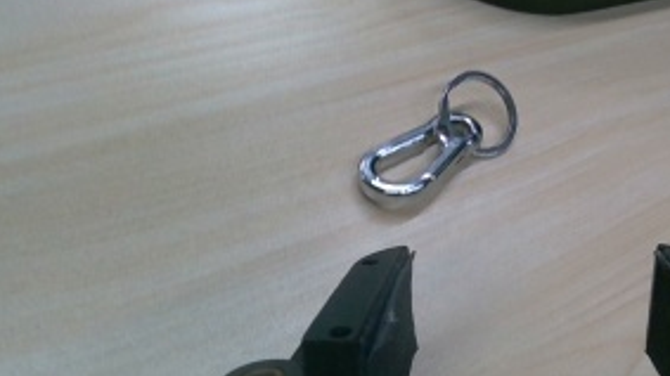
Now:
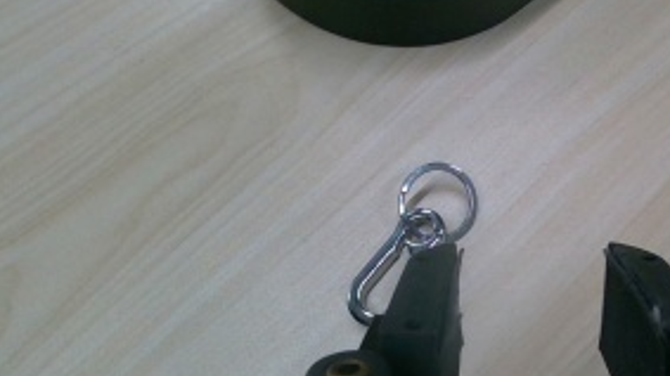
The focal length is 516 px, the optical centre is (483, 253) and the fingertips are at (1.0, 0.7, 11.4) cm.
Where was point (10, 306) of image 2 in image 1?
out of view
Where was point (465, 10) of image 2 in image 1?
out of view
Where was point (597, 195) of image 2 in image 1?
[627, 171]
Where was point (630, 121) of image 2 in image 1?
[661, 126]
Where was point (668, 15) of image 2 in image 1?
out of view
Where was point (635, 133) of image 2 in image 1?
[665, 136]
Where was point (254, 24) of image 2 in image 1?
out of view
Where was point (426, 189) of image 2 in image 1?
[466, 105]
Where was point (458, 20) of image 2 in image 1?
out of view
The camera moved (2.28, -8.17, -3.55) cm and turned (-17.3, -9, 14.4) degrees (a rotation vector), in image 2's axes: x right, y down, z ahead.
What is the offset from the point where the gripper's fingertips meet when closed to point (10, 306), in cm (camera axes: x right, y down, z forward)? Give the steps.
In image 1: out of view, so can't triangulate
Depth by eye ≈ 17.5 cm
Right of the camera ≈ -16.2 cm
Down from the camera ≈ 1.8 cm
Offset = (right, down, depth) - fingertips = (-16.2, 1.8, 17.5) - (1.0, 0.7, 11.4) = (-17.2, 1.1, 6.1) cm
Between the fingers? no
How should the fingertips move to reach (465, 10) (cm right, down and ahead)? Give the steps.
In image 1: out of view, so can't triangulate
Depth by eye ≈ 19.9 cm
Right of the camera = (x - centre x) × depth / focal length = (465 - 483) × 19.9 / 516 = -0.7 cm
Down from the camera = (y - centre y) × depth / focal length = (10 - 253) × 19.9 / 516 = -9.4 cm
Offset = (right, down, depth) - fingertips = (-0.7, -9.4, 19.9) - (1.0, 0.7, 11.4) = (-1.7, -10.1, 8.5) cm
Between the fingers? no
